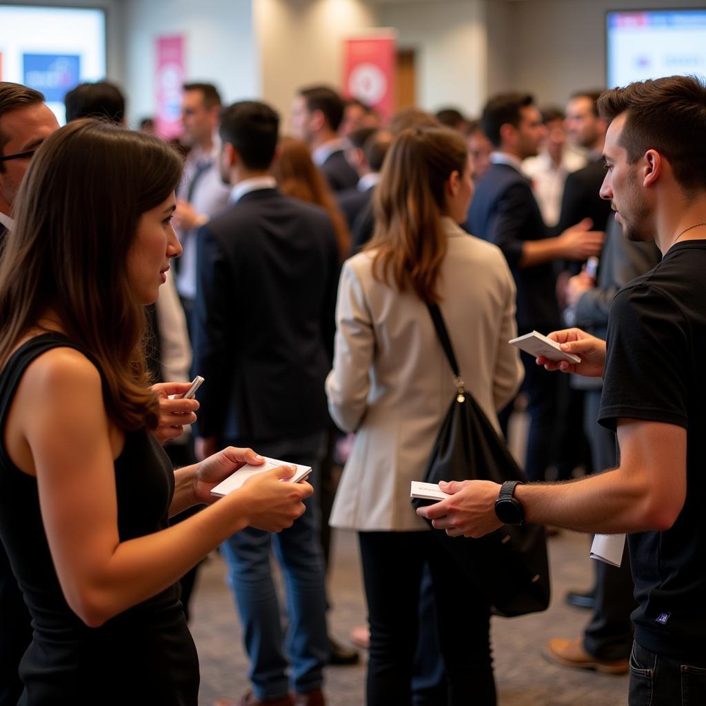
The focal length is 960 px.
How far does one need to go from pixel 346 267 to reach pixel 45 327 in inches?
48.6

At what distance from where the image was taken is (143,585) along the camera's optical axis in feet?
4.31

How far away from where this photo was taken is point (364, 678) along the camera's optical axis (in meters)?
3.29

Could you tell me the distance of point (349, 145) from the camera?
6.72 meters

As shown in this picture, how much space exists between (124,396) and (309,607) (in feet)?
6.16

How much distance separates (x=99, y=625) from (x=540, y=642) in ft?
8.29

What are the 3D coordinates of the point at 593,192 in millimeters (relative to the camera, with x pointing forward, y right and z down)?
(4164, 1049, -701)

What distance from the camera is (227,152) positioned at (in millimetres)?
3082

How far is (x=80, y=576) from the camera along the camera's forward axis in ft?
4.17

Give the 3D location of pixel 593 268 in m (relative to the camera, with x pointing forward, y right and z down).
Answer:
(3.34, 0.84, -0.29)

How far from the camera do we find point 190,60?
30.7ft

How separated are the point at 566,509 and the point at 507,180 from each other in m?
2.93

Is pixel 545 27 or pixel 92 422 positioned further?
pixel 545 27

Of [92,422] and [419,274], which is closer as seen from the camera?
[92,422]

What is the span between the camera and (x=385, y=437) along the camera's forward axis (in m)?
2.47

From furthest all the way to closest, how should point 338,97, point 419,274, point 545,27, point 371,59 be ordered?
point 545,27, point 371,59, point 338,97, point 419,274

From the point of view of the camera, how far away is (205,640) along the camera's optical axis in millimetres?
3545

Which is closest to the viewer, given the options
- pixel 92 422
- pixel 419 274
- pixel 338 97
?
pixel 92 422

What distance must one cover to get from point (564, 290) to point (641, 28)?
1886 millimetres

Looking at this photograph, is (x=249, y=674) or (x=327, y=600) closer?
(x=249, y=674)

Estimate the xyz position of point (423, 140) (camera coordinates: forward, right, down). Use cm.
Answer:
(245, 18, -54)

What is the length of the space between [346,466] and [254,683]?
2.86 ft

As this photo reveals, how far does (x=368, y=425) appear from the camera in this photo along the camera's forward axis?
252cm
